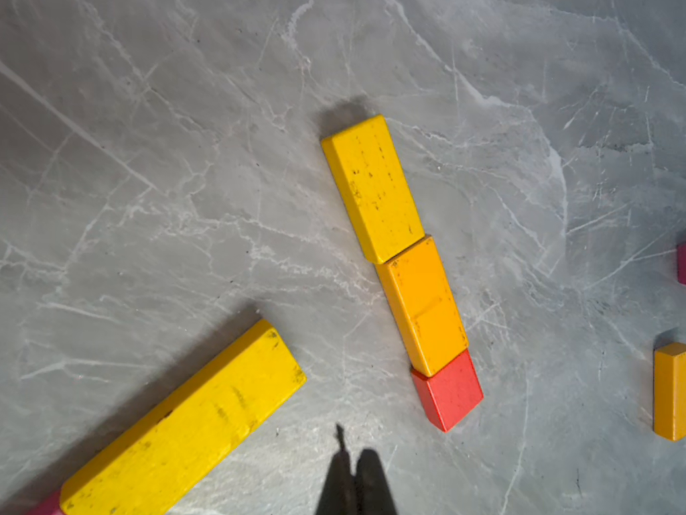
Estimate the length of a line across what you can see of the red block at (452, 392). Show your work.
Real size: about 3.3 cm
Opposite edges: (422, 404), (479, 382)
Size in the image = sqrt((479 - 422)^2 + (404 - 382)^2) = 61 px
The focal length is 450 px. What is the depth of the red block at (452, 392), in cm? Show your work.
Depth = focal length * real size / size in the image = 450 * 3.3 / 61 = 24.3 cm
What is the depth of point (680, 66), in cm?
34.1
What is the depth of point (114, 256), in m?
0.172
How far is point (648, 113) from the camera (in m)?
0.323
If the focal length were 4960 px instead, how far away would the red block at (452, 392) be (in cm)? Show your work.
Depth = focal length * real size / size in the image = 4960 * 3.3 / 61 = 268.3 cm
